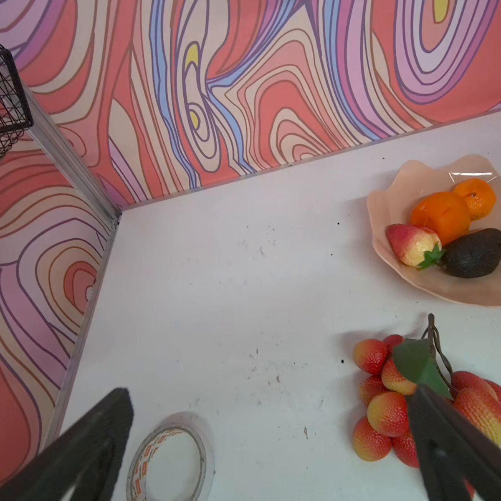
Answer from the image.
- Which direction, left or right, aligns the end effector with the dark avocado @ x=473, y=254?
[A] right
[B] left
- A
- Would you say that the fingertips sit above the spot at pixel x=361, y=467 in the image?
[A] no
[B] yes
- B
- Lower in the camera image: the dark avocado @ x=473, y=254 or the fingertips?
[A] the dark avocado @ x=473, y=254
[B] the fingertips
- B
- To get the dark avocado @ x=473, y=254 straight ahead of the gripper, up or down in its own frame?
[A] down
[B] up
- A
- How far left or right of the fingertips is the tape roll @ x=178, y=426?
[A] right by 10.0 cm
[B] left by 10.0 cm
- B
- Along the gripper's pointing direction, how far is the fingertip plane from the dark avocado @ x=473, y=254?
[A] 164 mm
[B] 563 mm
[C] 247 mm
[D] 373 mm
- C
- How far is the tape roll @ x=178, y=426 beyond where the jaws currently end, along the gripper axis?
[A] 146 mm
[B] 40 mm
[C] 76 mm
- A
